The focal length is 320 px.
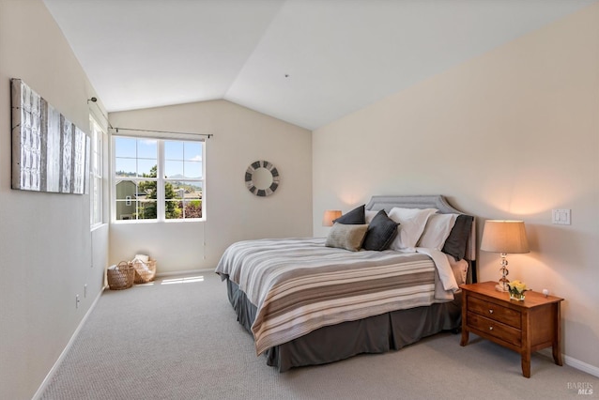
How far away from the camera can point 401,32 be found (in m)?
2.93

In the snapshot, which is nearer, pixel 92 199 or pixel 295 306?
pixel 295 306

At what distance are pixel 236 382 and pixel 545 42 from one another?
3.48m

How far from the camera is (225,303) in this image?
3.81m

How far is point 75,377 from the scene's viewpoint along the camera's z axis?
2228mm

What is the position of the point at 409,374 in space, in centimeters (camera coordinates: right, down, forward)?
(79, 124, 225)

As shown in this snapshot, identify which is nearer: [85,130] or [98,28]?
[98,28]

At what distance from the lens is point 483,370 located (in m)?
2.29

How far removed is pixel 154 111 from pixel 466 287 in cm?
499

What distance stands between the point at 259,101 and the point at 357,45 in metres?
2.40

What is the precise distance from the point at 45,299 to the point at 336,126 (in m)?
4.45

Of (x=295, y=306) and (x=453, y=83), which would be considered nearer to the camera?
(x=295, y=306)

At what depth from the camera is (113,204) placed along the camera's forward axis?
16.1ft

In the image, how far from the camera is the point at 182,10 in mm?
2644

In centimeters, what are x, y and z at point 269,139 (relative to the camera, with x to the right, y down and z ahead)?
(-55, -113, 590)

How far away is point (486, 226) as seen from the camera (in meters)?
2.57

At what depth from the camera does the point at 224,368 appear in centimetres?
235

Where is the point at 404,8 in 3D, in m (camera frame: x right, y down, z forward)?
(0.87, -1.59, 2.63)

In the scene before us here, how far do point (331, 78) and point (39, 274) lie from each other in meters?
3.55

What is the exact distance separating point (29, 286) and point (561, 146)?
379 centimetres

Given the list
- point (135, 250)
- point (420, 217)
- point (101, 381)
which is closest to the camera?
point (101, 381)

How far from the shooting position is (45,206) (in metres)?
2.16

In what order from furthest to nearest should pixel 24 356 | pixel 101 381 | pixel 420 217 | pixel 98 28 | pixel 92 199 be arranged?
pixel 92 199 → pixel 420 217 → pixel 98 28 → pixel 101 381 → pixel 24 356
